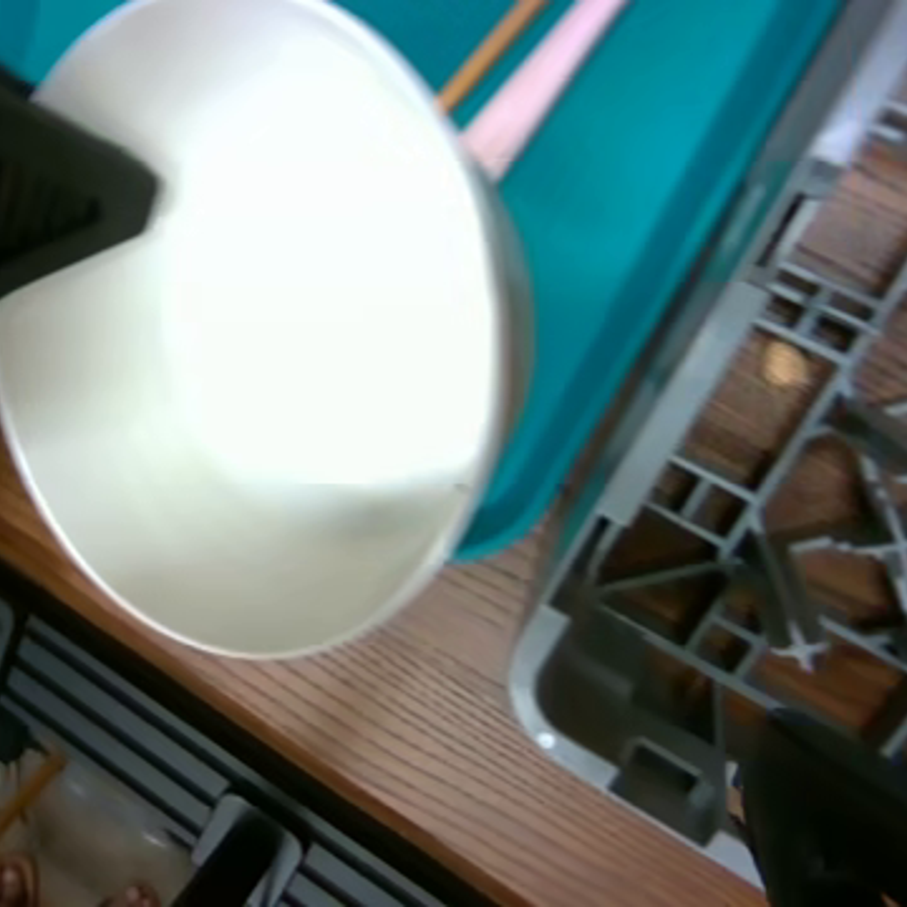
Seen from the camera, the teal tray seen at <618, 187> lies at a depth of 28.4 cm.
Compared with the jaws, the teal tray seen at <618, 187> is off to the right.
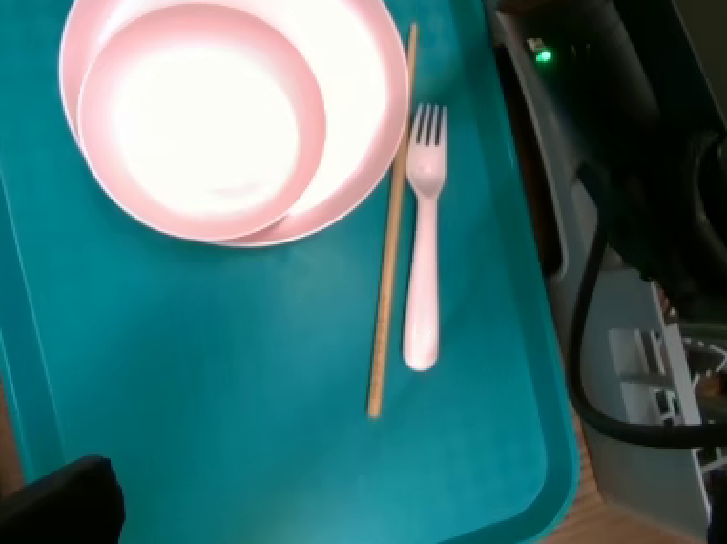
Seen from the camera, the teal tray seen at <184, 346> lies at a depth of 34.6 cm.
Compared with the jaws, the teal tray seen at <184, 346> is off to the left.
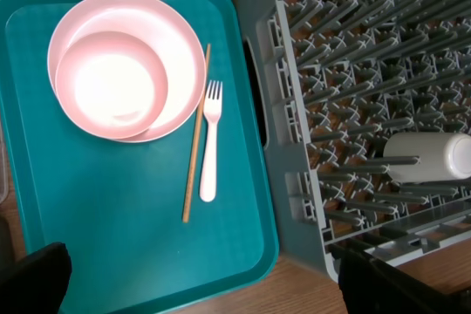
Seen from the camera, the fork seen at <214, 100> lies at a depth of 38.1 cm.
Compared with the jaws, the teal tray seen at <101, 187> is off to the left.
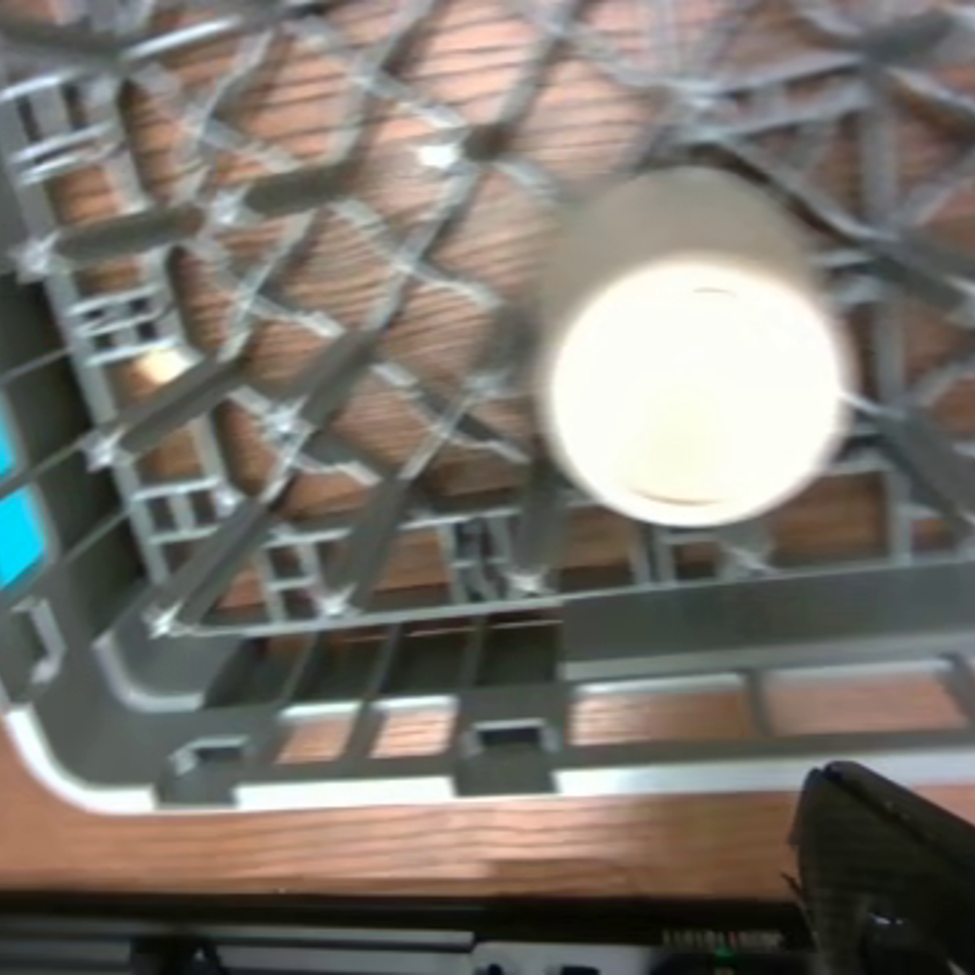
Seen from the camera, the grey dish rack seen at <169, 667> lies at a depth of 32.4 cm.
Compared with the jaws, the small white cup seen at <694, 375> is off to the right.
